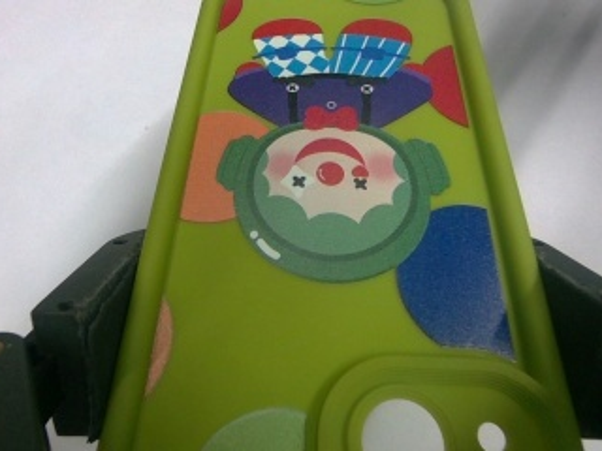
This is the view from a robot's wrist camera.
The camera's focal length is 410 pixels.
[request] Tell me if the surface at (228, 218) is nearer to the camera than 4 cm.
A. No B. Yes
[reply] A
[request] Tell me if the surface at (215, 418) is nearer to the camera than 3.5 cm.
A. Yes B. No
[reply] B
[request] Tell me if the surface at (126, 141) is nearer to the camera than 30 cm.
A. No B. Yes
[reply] B
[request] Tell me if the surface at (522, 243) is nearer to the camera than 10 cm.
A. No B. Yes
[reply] B
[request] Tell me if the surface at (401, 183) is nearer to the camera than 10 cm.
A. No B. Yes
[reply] B
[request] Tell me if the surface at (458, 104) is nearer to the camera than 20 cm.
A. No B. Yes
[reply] B
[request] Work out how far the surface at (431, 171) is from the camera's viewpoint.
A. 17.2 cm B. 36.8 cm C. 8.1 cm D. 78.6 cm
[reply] C
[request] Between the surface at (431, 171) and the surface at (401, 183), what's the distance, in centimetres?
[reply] 0.7 cm.
